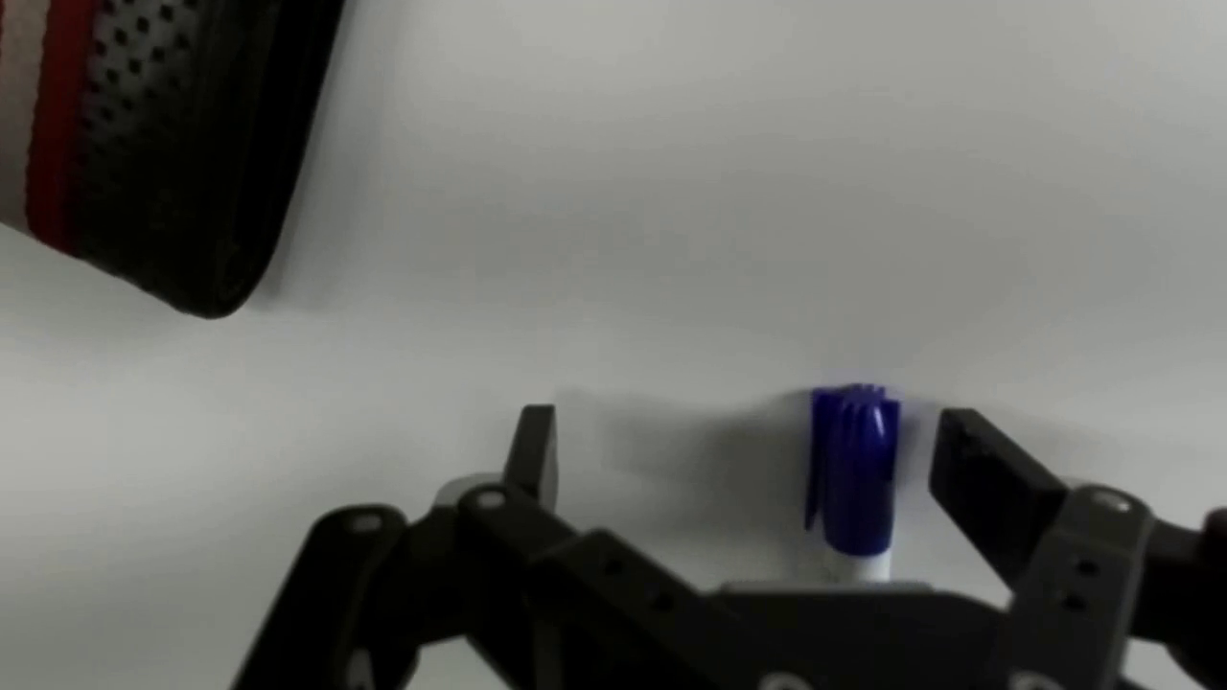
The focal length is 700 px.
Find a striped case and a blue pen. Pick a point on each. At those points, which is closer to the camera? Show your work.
Striped case: pixel (183, 152), depth ≈ 14.1 cm
Blue pen: pixel (859, 478), depth ≈ 16.6 cm
Comparison: 14.1 < 16.6
Closer: striped case
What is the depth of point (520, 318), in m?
0.171
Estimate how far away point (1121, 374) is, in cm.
15.6
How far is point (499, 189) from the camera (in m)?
0.160
